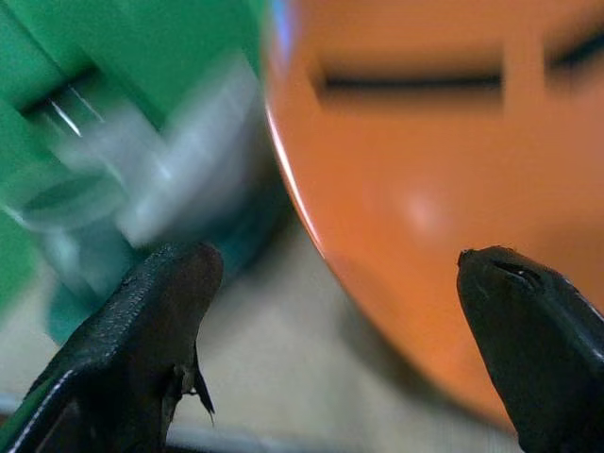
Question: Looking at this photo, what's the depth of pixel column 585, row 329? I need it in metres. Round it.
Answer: 0.06 m from the camera.

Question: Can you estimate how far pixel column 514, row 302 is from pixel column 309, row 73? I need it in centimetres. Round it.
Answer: 15 cm or so.

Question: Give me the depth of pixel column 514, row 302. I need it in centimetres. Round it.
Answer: It's about 8 cm away.

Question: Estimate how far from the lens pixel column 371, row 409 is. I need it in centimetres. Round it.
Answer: 19 cm from the camera.

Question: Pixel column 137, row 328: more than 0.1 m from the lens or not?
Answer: No.

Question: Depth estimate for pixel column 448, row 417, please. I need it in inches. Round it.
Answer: Approximately 7 in.

